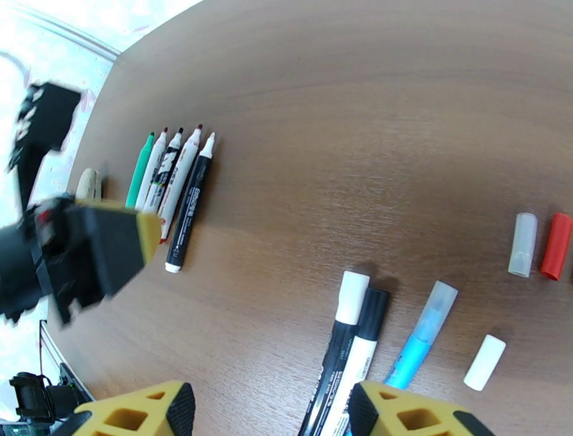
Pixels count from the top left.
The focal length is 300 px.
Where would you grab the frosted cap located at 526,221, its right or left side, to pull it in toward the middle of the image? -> Left.
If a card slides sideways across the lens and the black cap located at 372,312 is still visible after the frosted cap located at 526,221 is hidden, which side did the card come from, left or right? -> Right.
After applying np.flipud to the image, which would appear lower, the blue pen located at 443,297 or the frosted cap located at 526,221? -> The frosted cap.
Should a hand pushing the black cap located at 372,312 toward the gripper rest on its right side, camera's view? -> Yes.
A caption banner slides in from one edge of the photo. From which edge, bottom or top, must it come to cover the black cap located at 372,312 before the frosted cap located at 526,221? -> Bottom.
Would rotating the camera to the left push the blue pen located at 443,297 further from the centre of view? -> Yes.
